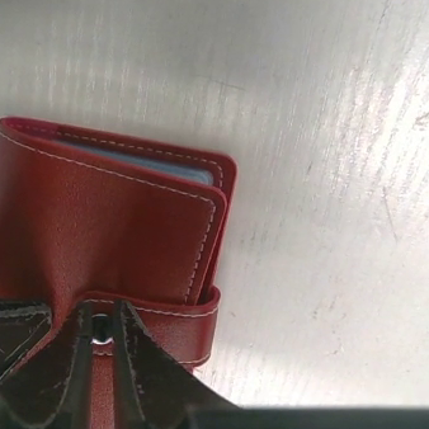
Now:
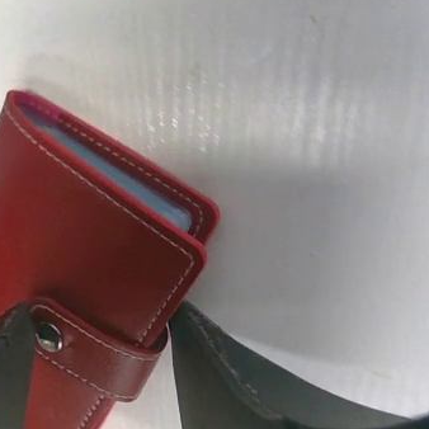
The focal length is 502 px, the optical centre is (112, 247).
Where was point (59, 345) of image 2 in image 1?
moved
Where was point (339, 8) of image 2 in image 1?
out of view
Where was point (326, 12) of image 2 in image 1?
out of view
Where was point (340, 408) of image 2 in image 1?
on the gripper
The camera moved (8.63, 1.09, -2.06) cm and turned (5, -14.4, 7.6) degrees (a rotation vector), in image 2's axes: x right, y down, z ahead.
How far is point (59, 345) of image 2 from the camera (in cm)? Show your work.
In image 1: it moved, so can't triangulate
Estimated depth ≈ 14.4 cm
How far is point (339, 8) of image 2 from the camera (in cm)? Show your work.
In image 1: out of view, so can't triangulate
Estimated depth ≈ 11.4 cm
